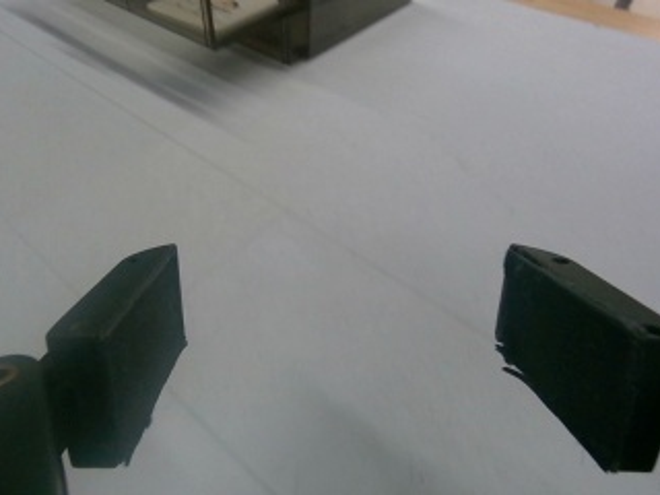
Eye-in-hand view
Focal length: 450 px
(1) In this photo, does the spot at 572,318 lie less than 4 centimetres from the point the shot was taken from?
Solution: Nope.
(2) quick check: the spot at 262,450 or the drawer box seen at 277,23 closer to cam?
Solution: The spot at 262,450.
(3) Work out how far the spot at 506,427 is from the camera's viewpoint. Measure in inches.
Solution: 6.2 inches.
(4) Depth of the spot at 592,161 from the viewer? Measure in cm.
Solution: 24.9 centimetres.
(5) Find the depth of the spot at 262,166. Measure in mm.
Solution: 233 millimetres.
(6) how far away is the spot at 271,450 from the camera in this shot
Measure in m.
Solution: 0.147 metres.
